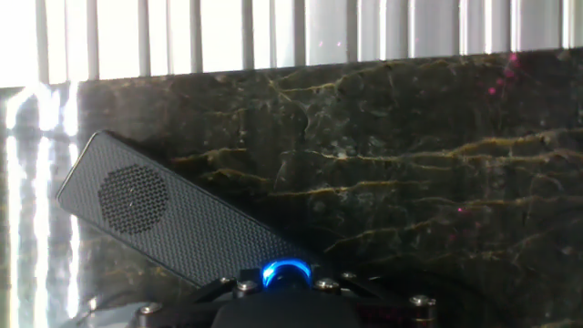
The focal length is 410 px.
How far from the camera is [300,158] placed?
31.5 centimetres

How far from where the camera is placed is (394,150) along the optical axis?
312 mm

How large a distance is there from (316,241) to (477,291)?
0.129m

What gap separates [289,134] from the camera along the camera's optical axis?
0.314 metres

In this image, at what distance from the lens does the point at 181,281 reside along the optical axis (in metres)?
0.321

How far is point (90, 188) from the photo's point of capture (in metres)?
0.258

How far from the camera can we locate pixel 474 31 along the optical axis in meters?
0.310

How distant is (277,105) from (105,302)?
20.4cm

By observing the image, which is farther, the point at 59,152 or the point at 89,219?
the point at 59,152

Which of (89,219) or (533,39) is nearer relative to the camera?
(89,219)

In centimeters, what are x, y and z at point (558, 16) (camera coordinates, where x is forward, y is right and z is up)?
(30.8, 19.8, 10.7)

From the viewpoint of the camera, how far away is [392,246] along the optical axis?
316 millimetres

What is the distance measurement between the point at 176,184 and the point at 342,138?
0.420ft

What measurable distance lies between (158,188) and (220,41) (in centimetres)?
12.4

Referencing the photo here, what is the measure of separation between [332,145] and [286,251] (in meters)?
0.094

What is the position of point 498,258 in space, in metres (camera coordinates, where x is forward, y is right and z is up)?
(0.315, 0.156, -0.075)

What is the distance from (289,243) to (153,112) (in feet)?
0.485

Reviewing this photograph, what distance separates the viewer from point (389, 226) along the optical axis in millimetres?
315

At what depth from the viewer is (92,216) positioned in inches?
10.13

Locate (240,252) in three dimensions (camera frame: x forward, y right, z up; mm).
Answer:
(261, -34, -59)
